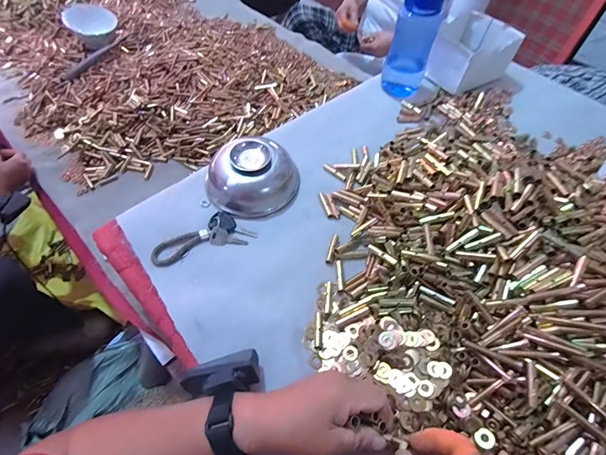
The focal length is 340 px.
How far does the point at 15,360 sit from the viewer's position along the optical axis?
0.845m

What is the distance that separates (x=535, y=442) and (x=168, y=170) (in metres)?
0.812

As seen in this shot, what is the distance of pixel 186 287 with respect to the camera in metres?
0.425

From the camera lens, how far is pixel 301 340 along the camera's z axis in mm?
401

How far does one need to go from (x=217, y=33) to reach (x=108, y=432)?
44.06 inches

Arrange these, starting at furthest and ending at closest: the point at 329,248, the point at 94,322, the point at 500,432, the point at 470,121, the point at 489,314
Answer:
the point at 94,322
the point at 470,121
the point at 329,248
the point at 489,314
the point at 500,432

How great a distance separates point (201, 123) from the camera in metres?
0.823

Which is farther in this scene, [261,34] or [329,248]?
[261,34]

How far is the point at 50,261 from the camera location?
1022mm

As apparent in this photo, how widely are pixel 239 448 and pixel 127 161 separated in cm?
72.2

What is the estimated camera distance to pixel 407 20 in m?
0.572

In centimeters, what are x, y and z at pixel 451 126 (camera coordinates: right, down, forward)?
(26.7, -18.2, 60.8)

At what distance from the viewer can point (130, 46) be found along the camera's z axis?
1.101 meters

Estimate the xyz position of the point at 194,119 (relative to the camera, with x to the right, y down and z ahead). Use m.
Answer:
(-0.267, -0.265, 0.829)

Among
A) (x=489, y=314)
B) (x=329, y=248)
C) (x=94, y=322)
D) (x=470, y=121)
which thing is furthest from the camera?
(x=94, y=322)

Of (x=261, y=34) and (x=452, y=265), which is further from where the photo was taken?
(x=261, y=34)

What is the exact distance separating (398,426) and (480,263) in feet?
0.691

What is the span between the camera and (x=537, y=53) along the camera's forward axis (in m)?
1.319

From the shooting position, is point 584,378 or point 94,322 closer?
point 584,378

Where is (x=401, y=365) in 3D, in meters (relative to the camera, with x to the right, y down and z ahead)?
(0.110, 0.153, 0.375)

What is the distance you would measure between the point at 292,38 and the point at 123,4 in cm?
61.3

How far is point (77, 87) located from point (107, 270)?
58.5 cm

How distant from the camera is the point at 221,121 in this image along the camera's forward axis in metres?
0.812
